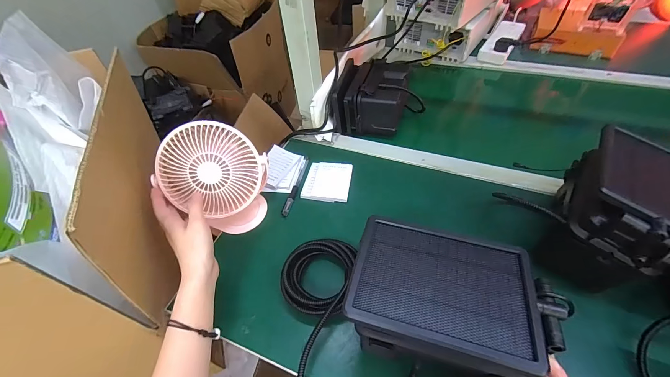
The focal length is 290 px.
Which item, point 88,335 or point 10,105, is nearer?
point 10,105

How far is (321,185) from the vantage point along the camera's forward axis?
21.05 inches

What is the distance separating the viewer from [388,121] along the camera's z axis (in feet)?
1.958

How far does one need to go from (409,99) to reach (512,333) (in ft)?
1.776

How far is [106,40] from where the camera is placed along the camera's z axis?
4.524 ft

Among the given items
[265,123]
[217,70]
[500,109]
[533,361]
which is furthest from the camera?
[500,109]

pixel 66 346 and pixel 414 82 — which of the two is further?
pixel 414 82

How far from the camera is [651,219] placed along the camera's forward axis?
295mm

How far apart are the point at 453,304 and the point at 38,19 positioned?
70.88 inches

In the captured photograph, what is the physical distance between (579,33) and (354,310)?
3.133ft

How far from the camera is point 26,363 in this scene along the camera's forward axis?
0.540 m

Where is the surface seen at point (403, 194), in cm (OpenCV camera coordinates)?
(12.3, 1.1, 51.8)

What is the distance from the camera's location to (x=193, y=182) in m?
0.437

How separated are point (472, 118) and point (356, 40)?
3.901 ft

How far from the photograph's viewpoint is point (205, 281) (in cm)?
36.1

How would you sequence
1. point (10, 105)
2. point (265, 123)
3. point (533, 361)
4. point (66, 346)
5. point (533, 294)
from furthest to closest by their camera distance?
point (265, 123)
point (66, 346)
point (10, 105)
point (533, 294)
point (533, 361)

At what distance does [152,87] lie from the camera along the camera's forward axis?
120.0 centimetres

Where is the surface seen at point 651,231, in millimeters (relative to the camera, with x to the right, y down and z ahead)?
(321, 43, 292)

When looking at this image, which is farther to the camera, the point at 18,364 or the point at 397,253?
the point at 18,364

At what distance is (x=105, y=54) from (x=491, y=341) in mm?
1861

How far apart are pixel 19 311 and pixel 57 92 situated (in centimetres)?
41.3

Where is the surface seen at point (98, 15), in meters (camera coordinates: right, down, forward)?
(-1.081, -0.790, 1.319)

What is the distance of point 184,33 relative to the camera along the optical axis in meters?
1.354
